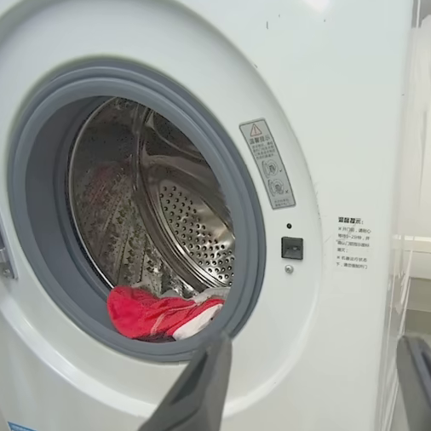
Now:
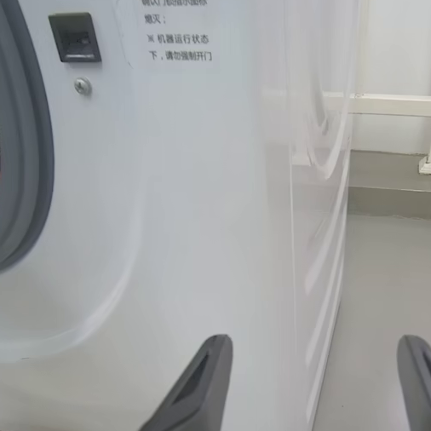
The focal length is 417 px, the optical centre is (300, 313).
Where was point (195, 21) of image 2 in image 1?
[362, 252]
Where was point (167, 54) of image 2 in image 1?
[344, 264]
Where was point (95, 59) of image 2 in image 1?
[300, 258]
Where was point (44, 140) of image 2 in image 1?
[255, 291]
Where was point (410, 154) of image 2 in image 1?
out of view
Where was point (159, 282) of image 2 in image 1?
[307, 375]
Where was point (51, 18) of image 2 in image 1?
[282, 238]
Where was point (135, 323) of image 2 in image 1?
[282, 400]
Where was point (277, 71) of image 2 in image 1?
[394, 270]
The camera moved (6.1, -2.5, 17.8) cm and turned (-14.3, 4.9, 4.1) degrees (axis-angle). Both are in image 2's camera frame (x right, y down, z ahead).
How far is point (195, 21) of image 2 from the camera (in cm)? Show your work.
In image 1: (362, 252)
Lens distortion: small
With the camera's turn undone = (362, 252) rotated by (14.3, -4.9, -4.1) degrees = (320, 137)
Disparity in x = 320 - 195 = 125 px
Pixels from centre = 320 - 300 = 20 px
Depth = (focal length * move right - pixels from centre * move ahead) / disparity = (417 * 6.1 - 20 * 17.8) / 125 = (2543.7 - 356) / 125 = 2187.7 / 125 = 17.5 cm
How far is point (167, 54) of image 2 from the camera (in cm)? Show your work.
In image 1: (344, 264)
Lens distortion: small
With the camera's turn undone = (344, 264) rotated by (14.3, -4.9, -4.1) degrees = (302, 152)
Disparity in x = 302 - 167 = 135 px
Pixels from centre = 302 - 300 = 2 px
Depth = (focal length * move right - pixels from centre * move ahead) / disparity = (417 * 6.1 - 2 * 17.8) / 135 = (2543.7 - 35.6) / 135 = 2508.1 / 135 = 18.6 cm
